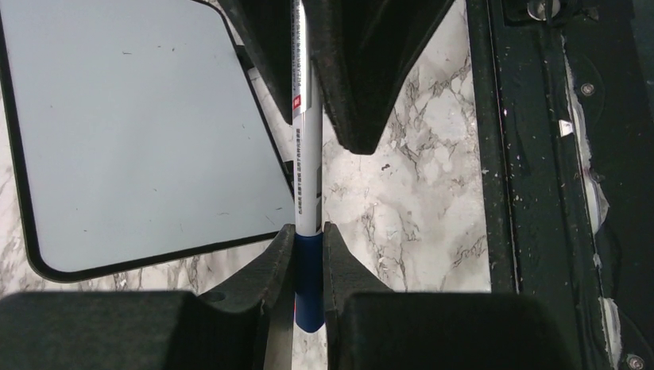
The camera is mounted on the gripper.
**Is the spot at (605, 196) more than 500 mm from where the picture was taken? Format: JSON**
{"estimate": false}

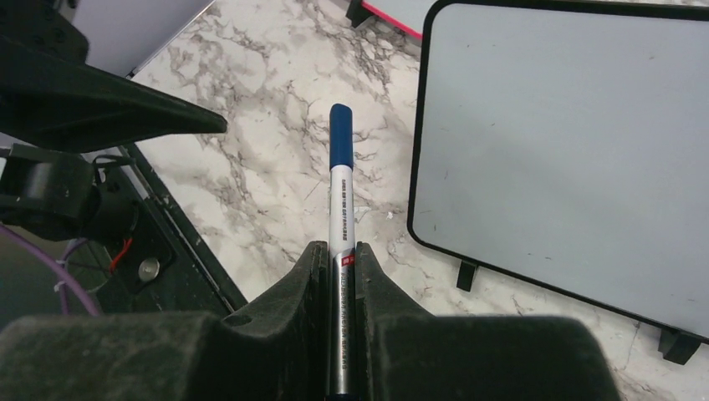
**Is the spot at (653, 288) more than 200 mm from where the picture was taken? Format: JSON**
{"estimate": true}

